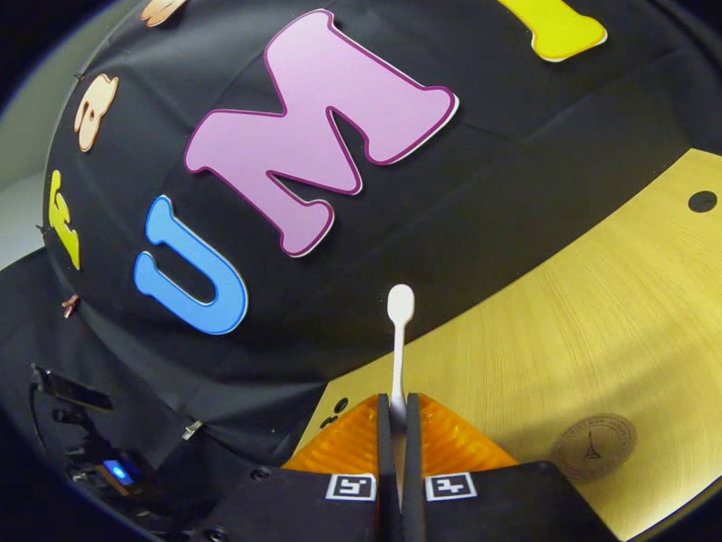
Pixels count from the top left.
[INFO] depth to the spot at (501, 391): 32.9 cm
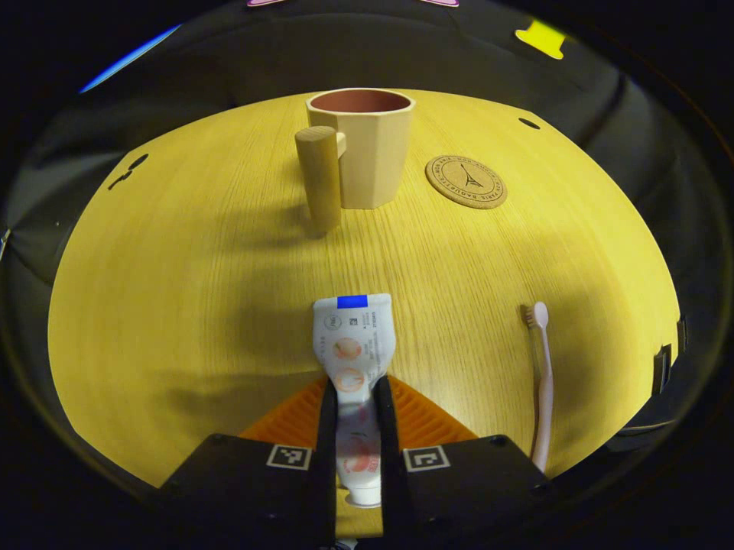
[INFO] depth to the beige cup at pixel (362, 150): 14.3 cm
